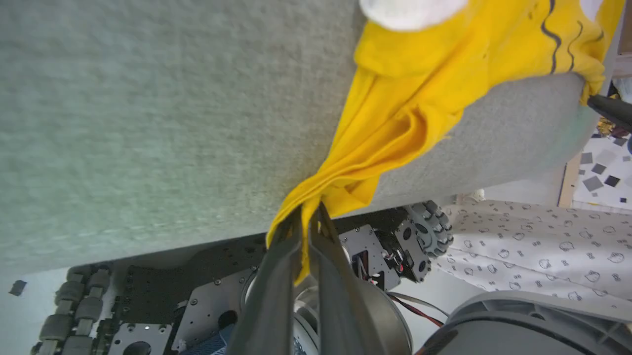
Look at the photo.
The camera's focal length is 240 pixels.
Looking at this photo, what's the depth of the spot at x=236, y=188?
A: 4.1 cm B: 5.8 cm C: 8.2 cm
C

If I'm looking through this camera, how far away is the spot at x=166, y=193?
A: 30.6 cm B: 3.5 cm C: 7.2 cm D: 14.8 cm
C

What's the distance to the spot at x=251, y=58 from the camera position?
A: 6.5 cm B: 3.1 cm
A

